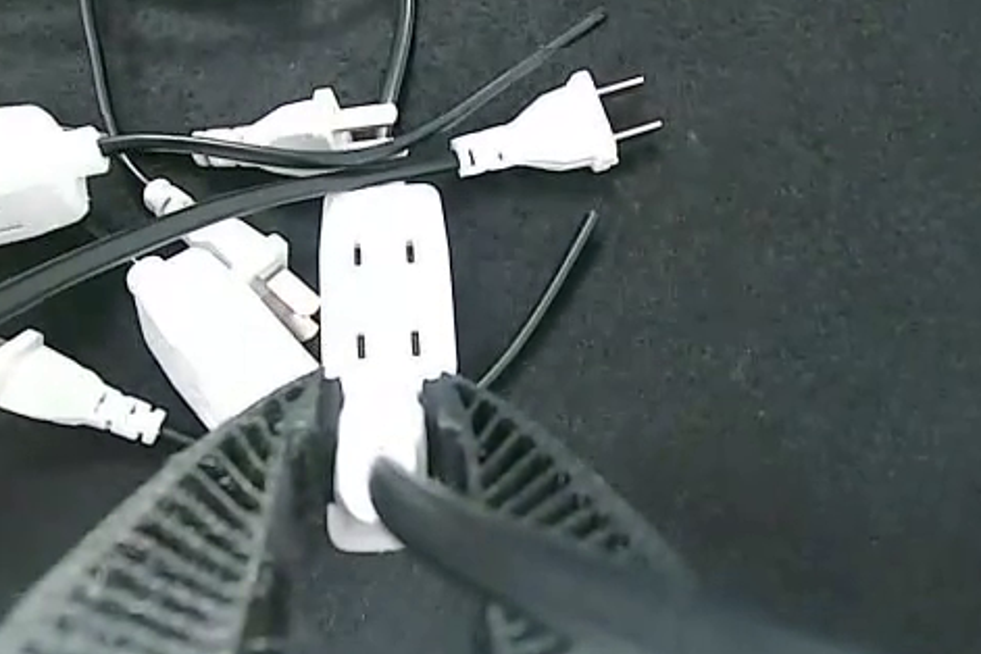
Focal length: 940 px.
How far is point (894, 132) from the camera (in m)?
0.247
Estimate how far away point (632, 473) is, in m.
0.217
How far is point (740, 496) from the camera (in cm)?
21.7
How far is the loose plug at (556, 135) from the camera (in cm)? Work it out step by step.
Actual size ≈ 2.0 cm
Endpoints: (536, 98), (574, 169)
Size in pixels = sqrt((574 - 536)^2 + (169 - 98)^2) = 81 px
Depth = focal length * actual size / size in pixels = 940 * 2.0 / 81 = 23.2 cm
